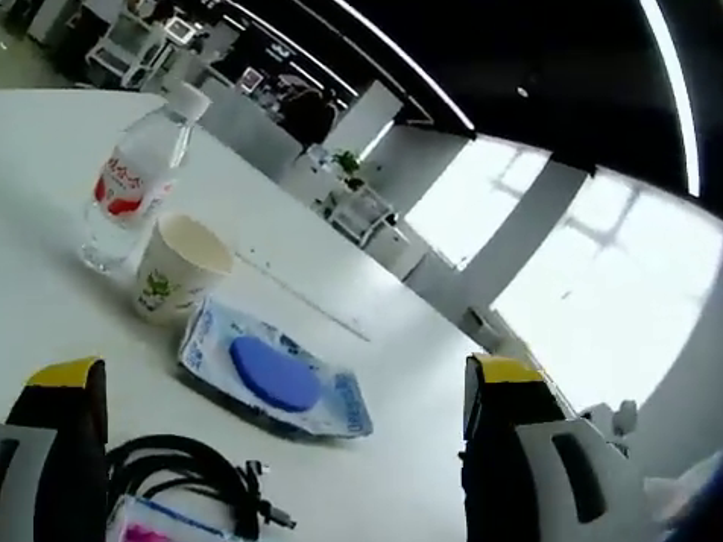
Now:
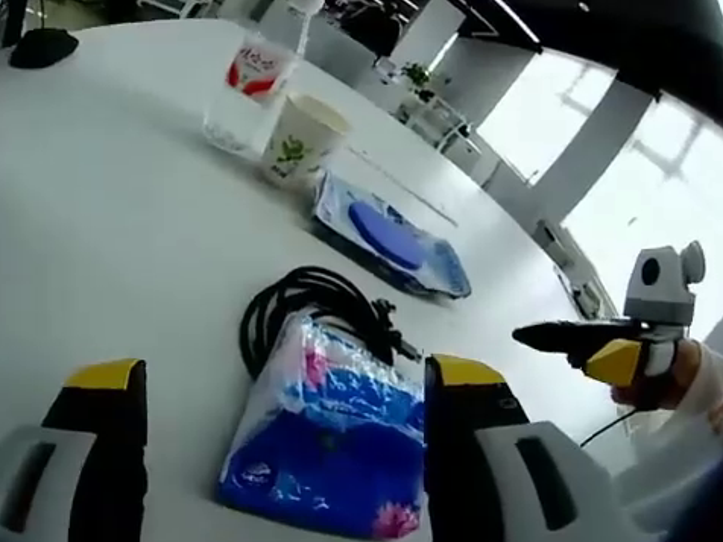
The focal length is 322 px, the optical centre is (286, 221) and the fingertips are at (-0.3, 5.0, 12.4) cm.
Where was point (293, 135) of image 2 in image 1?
[159, 270]
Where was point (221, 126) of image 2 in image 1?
[90, 242]
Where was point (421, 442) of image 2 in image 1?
out of view
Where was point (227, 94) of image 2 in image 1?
[94, 209]
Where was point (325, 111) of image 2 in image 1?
[202, 238]
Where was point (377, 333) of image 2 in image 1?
[240, 501]
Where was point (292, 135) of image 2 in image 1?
[157, 269]
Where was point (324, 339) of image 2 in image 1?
[165, 519]
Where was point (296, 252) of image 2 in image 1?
[152, 405]
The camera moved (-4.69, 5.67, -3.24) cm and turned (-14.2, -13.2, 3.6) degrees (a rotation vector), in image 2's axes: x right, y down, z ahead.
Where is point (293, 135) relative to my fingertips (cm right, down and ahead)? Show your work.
Match in image 1: (159, 270)
Lens distortion: too large to triangulate
Depth ≈ 27.6 cm
Right of the camera ≈ 0.7 cm
Down from the camera ≈ -7.5 cm
From the fingertips = (right, down, depth) - fingertips = (0.7, -7.5, 27.6) - (-0.3, 5.0, 12.4) = (1.0, -12.5, 15.2) cm
Would closing now pinch that exact spot? no
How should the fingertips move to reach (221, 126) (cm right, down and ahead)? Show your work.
Match in image 1: (90, 242)
Lens distortion: too large to triangulate
Depth ≈ 29.7 cm
Right of the camera ≈ -6.3 cm
Down from the camera ≈ -9.1 cm
From the fingertips = (right, down, depth) - fingertips = (-6.3, -9.1, 29.7) - (-0.3, 5.0, 12.4) = (-6.0, -14.1, 17.3) cm
Would closing now pinch that exact spot? no
